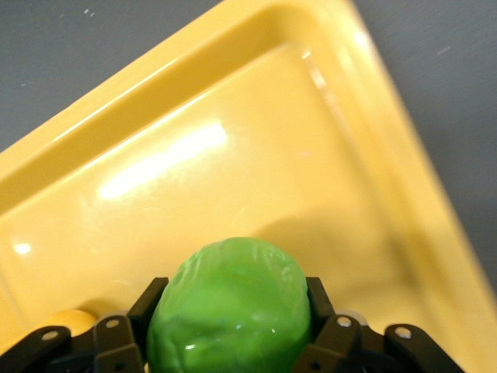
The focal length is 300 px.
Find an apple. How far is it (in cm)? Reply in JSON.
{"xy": [230, 307], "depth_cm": 10.8}
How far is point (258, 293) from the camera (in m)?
0.112
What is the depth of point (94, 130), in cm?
18.5
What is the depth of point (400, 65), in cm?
16.4
